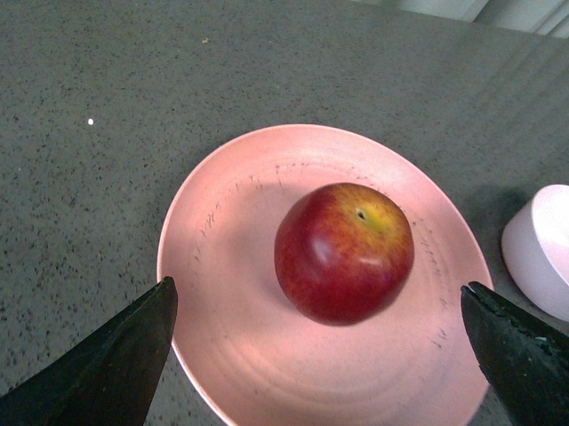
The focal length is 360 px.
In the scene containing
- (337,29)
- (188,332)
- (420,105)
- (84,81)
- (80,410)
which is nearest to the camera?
(80,410)

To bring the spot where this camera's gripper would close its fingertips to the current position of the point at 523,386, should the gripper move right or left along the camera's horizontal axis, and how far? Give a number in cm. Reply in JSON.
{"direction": "right", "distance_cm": 4.4}

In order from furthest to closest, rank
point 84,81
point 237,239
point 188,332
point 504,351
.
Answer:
1. point 84,81
2. point 237,239
3. point 188,332
4. point 504,351

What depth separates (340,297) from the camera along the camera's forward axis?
178mm

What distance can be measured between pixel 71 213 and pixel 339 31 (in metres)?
0.356

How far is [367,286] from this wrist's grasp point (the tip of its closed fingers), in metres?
0.082

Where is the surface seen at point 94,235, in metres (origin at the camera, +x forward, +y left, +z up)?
(0.213, 0.114, -0.011)

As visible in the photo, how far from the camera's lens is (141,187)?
0.778ft

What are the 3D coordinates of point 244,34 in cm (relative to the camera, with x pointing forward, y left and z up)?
(36.1, 4.1, 18.9)

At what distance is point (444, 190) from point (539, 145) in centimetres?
18.3

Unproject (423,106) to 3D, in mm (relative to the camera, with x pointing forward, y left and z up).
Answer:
(383, -151, 122)

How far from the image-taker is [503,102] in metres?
0.439

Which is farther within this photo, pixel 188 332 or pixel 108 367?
pixel 188 332

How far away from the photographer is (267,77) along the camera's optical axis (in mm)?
333

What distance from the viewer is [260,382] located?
0.193 metres

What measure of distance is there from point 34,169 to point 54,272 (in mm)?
74

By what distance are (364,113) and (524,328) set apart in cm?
29.8

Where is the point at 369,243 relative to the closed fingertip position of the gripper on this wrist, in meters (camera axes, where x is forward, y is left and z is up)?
(0.076, -0.034, 0.009)

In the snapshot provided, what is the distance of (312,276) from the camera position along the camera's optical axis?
17.9cm

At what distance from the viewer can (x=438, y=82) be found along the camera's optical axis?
41.8 cm

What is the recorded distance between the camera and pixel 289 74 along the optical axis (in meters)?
0.346

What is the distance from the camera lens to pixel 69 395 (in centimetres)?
6.1

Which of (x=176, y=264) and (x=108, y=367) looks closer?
(x=108, y=367)

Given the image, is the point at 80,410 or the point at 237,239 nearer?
the point at 80,410

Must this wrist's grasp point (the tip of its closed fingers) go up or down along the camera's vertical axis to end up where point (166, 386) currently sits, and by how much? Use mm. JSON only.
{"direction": "down", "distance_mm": 66}

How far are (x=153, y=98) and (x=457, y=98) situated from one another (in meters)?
0.336

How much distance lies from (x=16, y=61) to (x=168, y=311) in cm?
28.0
